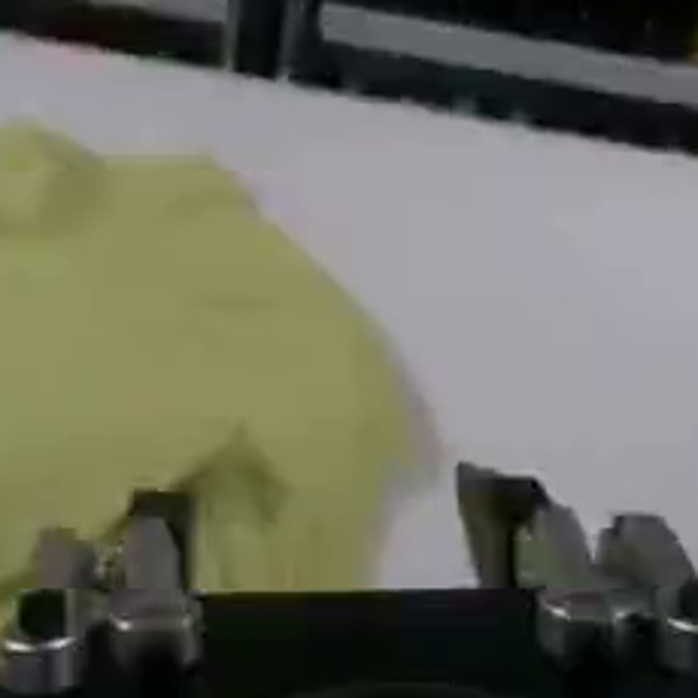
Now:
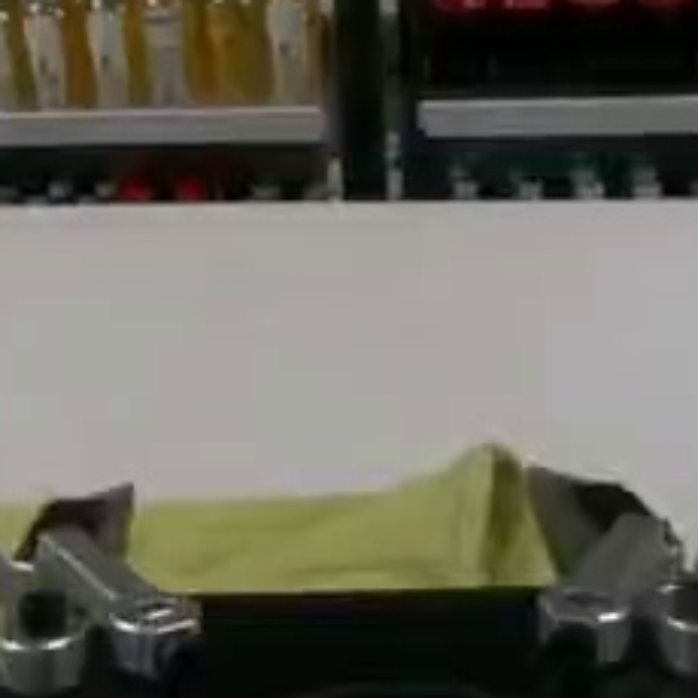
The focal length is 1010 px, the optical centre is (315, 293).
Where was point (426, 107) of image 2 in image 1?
[327, 11]
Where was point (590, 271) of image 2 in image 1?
[415, 169]
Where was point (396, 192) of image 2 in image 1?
[284, 86]
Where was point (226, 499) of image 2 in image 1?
[52, 287]
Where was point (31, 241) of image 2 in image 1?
out of view
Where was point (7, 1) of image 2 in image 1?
out of view
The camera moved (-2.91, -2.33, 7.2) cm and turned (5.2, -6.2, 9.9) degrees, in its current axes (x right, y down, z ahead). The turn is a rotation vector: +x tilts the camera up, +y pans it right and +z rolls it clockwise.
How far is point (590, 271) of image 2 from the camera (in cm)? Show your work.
Match in image 1: (415, 169)
Lens distortion: small
Corrected for the turn = (415, 169) rotated by (-5.2, 6.2, -9.9) degrees = (510, 235)
Parallax in x = 510 − 590 = -80 px
Pixels from centre = 510 − 315 = 195 px
Depth = (focal length × move right − pixels from centre × move ahead) ÷ parallax = (1010 × (-2.91) − 195 × 7.2) ÷ (-80) = (-2939.1 − 1404) ÷ (-80) = -4343.1 ÷ (-80) = 54.3 cm
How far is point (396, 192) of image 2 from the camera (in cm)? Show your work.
Match in image 1: (284, 86)
Lens distortion: small
Corrected for the turn = (284, 86) rotated by (-5.2, 6.2, -9.9) degrees = (366, 178)
Parallax in x = 366 − 396 = -30 px
Pixels from centre = 366 − 315 = 51 px
Depth = (focal length × move right − pixels from centre × move ahead) ÷ parallax = (1010 × (-2.91) − 51 × 7.2) ÷ (-30) = (-2939.1 − 367.2) ÷ (-30) = -3306.3 ÷ (-30) = 110.2 cm
